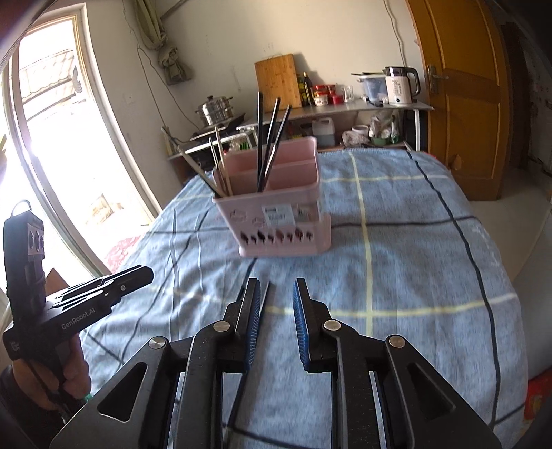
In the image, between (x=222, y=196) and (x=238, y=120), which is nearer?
(x=222, y=196)

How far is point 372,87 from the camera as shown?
3.331ft

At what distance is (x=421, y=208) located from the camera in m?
0.30

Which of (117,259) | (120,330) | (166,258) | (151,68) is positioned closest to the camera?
(120,330)

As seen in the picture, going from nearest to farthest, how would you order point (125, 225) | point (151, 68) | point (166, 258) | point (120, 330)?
point (120, 330) < point (166, 258) < point (151, 68) < point (125, 225)

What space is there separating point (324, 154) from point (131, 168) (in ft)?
4.49

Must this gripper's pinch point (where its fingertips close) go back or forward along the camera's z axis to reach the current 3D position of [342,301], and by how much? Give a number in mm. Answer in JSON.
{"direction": "forward", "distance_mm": 103}

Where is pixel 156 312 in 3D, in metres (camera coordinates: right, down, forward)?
(-0.194, 0.131, 0.291)

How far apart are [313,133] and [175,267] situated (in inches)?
55.51

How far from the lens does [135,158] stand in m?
1.19

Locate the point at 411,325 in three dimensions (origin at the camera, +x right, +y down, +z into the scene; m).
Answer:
(0.148, 0.101, 0.178)

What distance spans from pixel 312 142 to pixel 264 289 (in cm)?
21.6

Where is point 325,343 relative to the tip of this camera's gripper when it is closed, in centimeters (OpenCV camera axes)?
(1.8, 0.6, -5.8)

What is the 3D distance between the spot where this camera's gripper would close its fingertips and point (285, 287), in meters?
0.15

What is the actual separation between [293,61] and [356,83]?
48.0 centimetres

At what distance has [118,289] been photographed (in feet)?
0.49

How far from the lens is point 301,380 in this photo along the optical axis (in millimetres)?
176

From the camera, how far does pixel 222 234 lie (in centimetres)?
40.1

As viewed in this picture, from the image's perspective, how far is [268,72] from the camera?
1.26 metres

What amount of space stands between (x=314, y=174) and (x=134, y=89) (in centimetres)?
162.4

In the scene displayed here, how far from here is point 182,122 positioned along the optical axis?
1518 mm

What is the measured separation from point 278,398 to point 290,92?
1646mm

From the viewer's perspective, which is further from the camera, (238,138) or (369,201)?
(238,138)

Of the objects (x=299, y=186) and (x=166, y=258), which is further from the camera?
(x=166, y=258)

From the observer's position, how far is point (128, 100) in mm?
1010

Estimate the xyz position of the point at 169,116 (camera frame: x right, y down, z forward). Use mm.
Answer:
(-852, -931, 1377)

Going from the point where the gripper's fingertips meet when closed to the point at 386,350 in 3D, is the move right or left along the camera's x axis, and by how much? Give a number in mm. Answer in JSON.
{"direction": "right", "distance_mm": 40}
